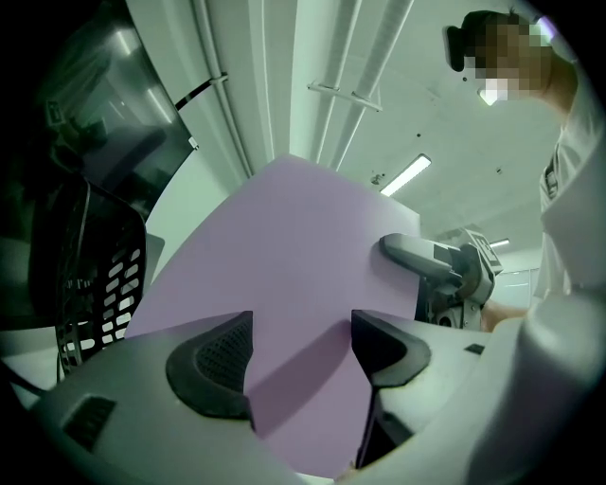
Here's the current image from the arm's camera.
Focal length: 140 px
(1) what is distance of the surface at x=347, y=213 to the camera
1: 0.239 m
2: 0.146 m
Solution: 2
(2) How far from the camera would you say the surface at x=242, y=169 is?
1: 5.857 m
2: 1.890 m
3: 1.073 m
4: 3.327 m
Solution: 3
(3) Along the viewing direction, how far away is the surface at x=253, y=148?
1: 1.975 m
2: 0.915 m
3: 9.197 m
4: 4.262 m
Solution: 2
(4) Camera distance of the surface at x=313, y=150?
1: 1.036 m
2: 2.236 m
3: 0.480 m
Solution: 1
(5) I want to know how far the surface at x=415, y=267 is from the camera.
1: 0.062 m
2: 0.123 m
Solution: 2
(6) Could you tell me how far apart the surface at x=253, y=148 and the surface at x=329, y=367 really are?
1: 0.288 m
2: 0.140 m
3: 1.210 m
4: 0.590 m
Solution: 3
